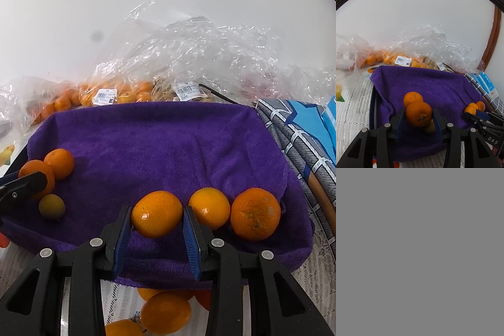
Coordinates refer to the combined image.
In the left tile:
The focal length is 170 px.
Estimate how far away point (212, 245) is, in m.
0.073
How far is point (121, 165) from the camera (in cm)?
19.0
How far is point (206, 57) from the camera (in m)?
0.268
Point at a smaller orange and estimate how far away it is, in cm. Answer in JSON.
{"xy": [156, 214], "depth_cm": 10.3}
